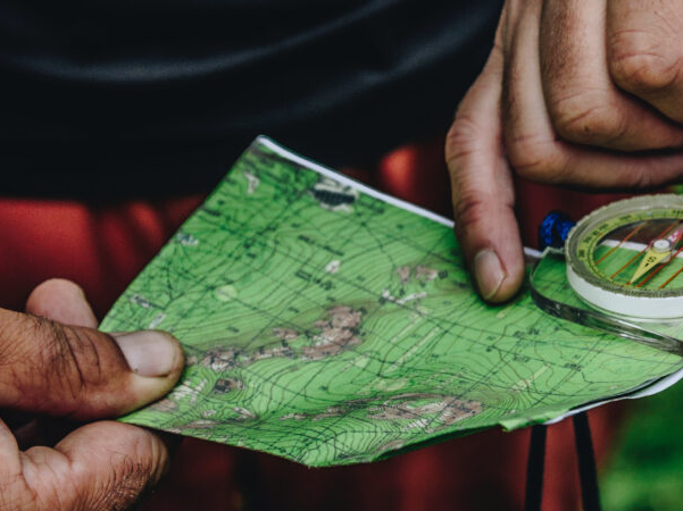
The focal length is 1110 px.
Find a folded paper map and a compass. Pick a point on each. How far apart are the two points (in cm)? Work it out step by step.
Folded paper map: at (354, 325), depth ≈ 37.2 cm
Compass: at (660, 254), depth ≈ 35.5 cm
Difference in the image plane ≈ 10.1 cm
Depth difference = 37.2 - 35.5 = 1.7 cm
Distance = sqrt(difference in the image plane^2 + depth difference^2) = sqrt(10.1^2 + 1.7^2) = 10.2 cm
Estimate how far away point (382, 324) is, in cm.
37.1
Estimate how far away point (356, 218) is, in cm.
41.1
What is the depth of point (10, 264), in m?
0.409
